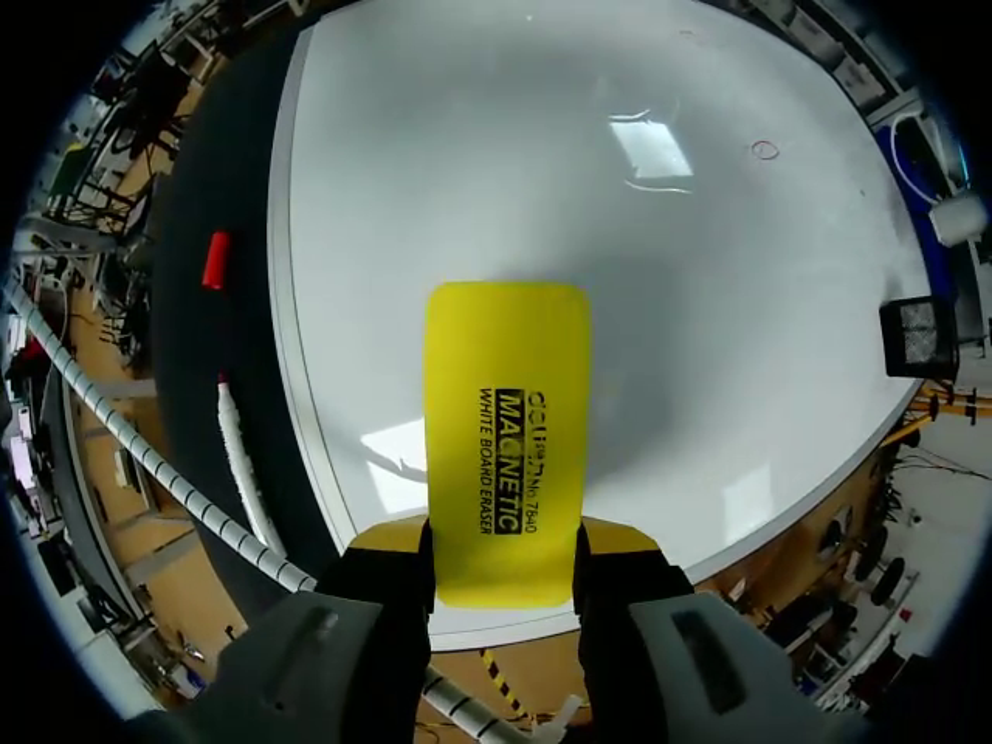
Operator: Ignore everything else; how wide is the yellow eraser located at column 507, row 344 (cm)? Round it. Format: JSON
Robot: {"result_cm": 4}
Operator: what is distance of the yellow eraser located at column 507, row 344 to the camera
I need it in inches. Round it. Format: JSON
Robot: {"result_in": 3}
